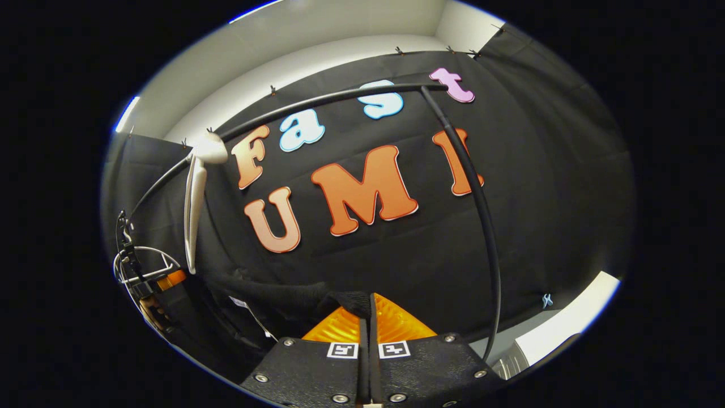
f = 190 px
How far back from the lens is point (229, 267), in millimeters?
786 mm.

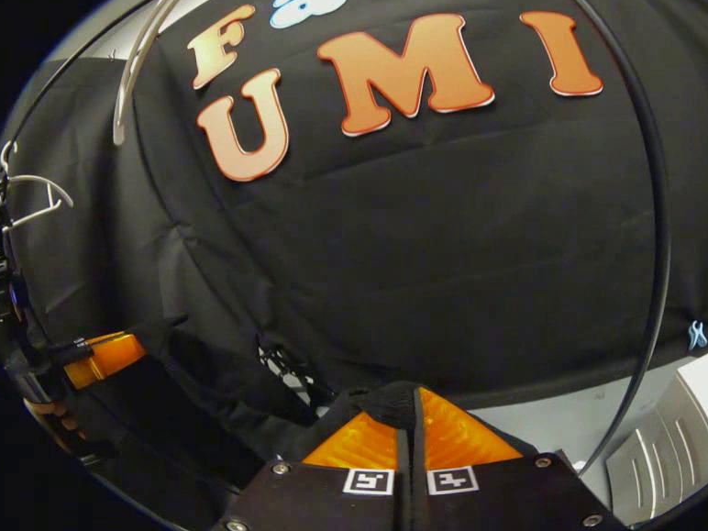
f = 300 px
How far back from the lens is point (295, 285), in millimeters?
885 mm.

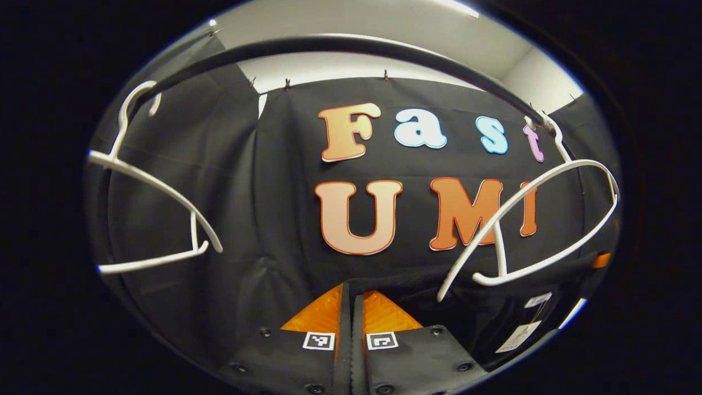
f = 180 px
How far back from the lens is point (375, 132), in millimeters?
711 mm.

